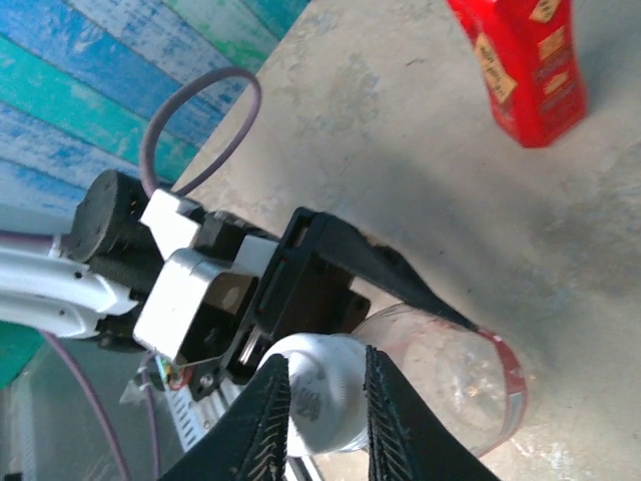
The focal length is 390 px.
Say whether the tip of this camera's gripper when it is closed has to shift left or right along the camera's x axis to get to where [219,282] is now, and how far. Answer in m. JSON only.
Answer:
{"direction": "left", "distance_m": 0.041}

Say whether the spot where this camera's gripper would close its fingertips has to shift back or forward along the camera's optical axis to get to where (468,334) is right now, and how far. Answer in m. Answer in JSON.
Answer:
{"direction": "forward", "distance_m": 0.077}

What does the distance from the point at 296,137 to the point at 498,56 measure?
0.31 meters

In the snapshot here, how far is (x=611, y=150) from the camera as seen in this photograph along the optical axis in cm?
30.6

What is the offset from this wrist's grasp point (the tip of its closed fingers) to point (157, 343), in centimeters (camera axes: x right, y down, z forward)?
(-6.4, 0.8, 5.4)

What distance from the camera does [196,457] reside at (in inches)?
2.11

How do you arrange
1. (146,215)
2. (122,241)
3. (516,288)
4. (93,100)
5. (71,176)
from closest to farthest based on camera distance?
(146,215)
(122,241)
(516,288)
(93,100)
(71,176)

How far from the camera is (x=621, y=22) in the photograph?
0.33 m

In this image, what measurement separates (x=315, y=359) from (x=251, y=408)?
0.04 m

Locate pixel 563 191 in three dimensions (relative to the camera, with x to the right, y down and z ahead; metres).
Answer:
(0.198, -0.038, 0.317)

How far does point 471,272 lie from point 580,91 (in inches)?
6.35

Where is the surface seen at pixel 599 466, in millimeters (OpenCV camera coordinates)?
(183, 150, 256)

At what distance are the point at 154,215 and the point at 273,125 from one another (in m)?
0.42

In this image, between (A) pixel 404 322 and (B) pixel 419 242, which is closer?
(A) pixel 404 322

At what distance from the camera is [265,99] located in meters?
0.59

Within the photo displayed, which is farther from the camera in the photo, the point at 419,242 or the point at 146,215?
the point at 419,242

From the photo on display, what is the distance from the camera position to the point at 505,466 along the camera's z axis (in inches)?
11.19

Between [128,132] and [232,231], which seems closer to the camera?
[232,231]

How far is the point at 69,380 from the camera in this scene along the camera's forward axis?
2.225 ft

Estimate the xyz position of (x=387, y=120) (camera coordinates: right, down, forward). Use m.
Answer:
(0.075, -0.133, 0.445)

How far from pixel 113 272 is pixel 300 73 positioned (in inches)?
17.20

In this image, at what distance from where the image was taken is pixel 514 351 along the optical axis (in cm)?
30.4

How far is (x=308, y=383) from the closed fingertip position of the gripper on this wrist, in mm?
7

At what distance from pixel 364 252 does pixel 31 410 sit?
2.739 ft

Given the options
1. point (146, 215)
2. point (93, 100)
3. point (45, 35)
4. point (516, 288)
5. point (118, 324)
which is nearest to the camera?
point (146, 215)

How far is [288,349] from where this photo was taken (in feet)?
0.35

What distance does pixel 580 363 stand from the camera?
0.28 meters
